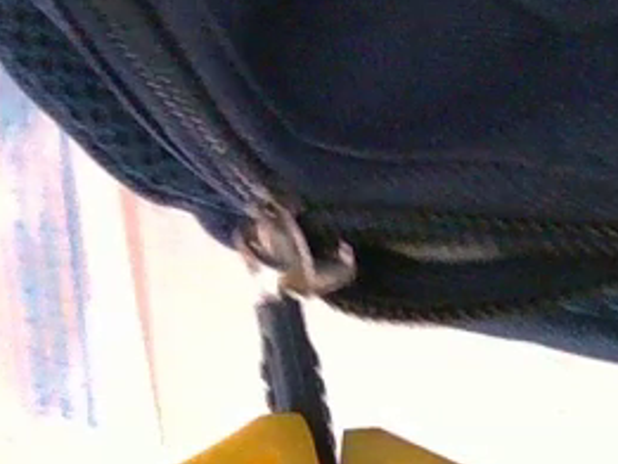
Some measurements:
foreground pick, the spot at 394,228 vs the spot at 48,353: the spot at 394,228
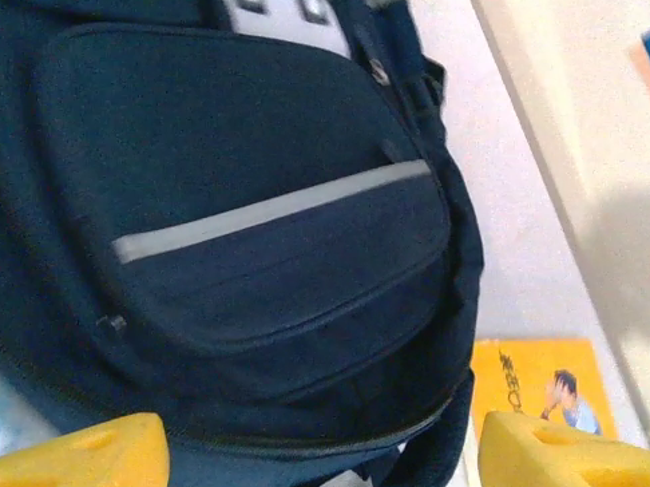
foreground pick, the spot at 135,320 vs the spot at 623,438: the spot at 135,320
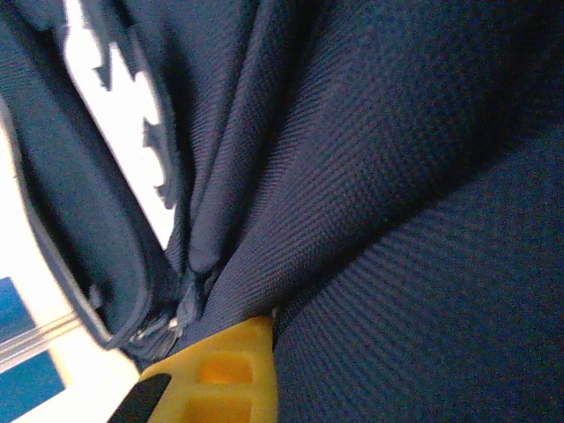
foreground pick, the spot at 96,349 vs the spot at 285,362: the spot at 285,362
